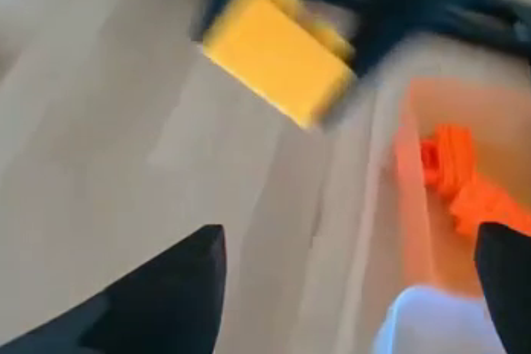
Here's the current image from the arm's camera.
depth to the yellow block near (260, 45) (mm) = 122
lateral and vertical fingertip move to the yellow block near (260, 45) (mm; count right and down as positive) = [-23, -41]
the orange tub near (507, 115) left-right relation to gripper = right
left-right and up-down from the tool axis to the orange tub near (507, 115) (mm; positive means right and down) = [165, 56]
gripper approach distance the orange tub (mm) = 339
